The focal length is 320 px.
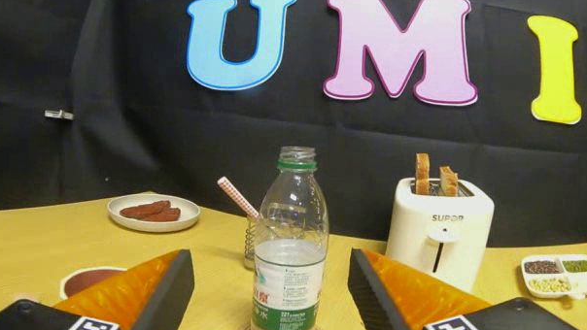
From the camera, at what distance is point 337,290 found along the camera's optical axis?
1.243ft

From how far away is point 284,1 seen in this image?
0.706 m

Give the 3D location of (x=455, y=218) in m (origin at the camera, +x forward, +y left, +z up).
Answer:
(0.307, -0.172, -0.071)

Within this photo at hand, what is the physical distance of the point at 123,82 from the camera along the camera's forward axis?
919 millimetres

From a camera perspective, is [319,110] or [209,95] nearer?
[319,110]

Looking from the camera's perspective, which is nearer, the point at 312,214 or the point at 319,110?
the point at 312,214

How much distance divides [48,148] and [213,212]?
2.463 feet

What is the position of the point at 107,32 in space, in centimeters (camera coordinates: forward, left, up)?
(94.1, 69.5, 54.7)

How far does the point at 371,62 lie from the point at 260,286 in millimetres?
589

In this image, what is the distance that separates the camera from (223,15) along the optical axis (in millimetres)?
768

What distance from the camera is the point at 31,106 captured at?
0.816 m

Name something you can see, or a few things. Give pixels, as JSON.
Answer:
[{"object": "clear plastic green-labelled bottle", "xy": [289, 249]}]

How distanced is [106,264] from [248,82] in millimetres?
569

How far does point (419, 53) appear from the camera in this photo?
2.023 ft

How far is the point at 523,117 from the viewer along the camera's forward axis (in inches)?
21.62

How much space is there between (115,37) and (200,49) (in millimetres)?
438

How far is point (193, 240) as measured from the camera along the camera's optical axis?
53.3 centimetres

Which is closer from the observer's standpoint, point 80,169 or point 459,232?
point 459,232
